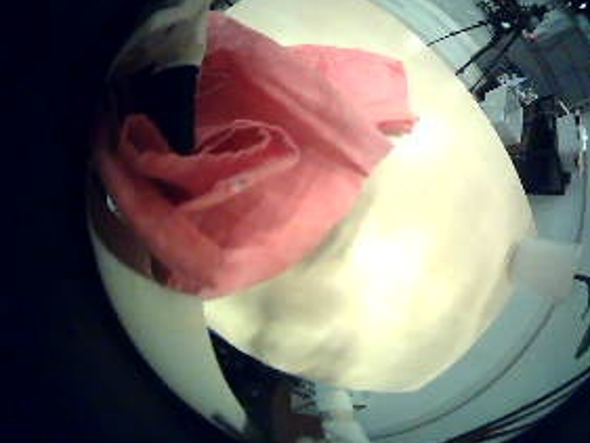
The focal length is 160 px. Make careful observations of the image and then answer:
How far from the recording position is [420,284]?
0.727 ft

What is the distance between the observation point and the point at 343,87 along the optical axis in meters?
0.148

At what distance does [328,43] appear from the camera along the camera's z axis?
16.2 cm

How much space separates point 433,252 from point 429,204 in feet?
0.300

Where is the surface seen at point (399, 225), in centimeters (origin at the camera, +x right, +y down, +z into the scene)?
(15.5, 1.3, 20.6)

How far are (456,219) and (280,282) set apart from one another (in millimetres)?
324

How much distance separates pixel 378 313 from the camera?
0.816 ft

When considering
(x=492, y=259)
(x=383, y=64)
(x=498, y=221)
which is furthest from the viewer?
(x=492, y=259)

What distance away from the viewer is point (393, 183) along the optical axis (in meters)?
0.194

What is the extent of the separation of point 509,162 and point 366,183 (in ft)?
1.296

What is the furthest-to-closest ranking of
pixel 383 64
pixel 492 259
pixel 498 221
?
pixel 492 259 → pixel 498 221 → pixel 383 64

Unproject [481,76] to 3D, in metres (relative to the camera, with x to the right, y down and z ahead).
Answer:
(1.299, -1.096, 0.236)

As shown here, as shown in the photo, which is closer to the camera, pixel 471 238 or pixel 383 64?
pixel 383 64

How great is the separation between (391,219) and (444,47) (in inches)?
76.91

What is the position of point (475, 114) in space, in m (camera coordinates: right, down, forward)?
(0.341, -0.207, 0.117)

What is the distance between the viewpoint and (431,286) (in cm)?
21.9

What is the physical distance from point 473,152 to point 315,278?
1.228ft

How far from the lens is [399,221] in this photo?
0.205m

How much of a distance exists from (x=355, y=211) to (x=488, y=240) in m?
0.322

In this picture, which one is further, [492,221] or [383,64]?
[492,221]

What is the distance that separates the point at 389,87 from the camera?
0.139 m

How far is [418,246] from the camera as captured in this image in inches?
8.15
